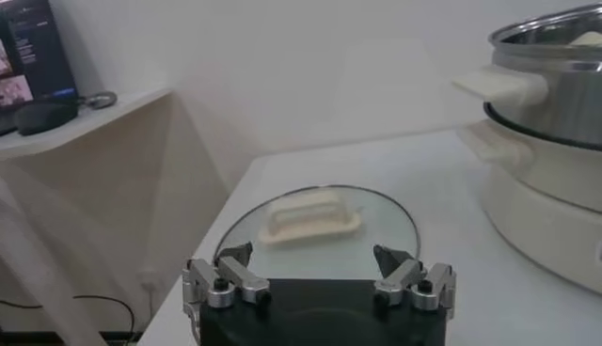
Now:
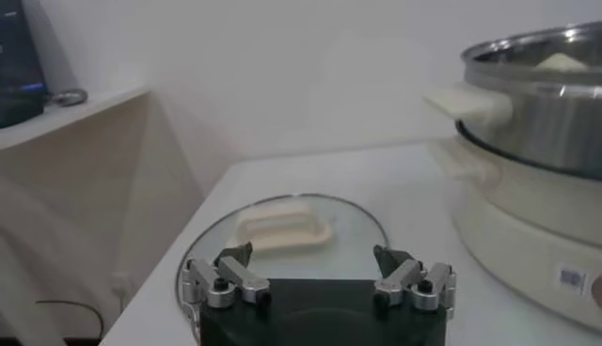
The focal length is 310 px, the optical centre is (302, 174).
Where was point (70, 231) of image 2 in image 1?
[101, 230]
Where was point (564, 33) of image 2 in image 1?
[597, 10]
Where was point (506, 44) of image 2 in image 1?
[535, 25]
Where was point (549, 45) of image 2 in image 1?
[580, 23]
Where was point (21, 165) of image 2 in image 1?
[55, 167]
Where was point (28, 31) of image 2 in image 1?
[59, 39]
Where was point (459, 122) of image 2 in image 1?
[488, 106]
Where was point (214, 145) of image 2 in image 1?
[237, 141]
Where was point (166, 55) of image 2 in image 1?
[187, 55]
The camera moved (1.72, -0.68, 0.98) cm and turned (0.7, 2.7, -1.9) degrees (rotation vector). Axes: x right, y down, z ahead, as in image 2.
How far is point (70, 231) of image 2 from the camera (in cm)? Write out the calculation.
Match in image 1: (101, 230)
Lens distortion: small
With the camera's turn undone = (101, 230) rotated by (-0.7, -2.7, 1.9) degrees = (77, 229)
Parallax in x = 77 - 70 = 7 px, too small to triangulate
Depth ≈ 94.4 cm
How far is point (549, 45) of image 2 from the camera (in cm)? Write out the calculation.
Match in image 1: (580, 23)
Lens distortion: small
With the camera's turn undone = (580, 23) rotated by (-0.7, -2.7, 1.9) degrees = (558, 42)
Parallax in x = 558 - 549 = 9 px, too small to triangulate
Depth ≈ 36.9 cm
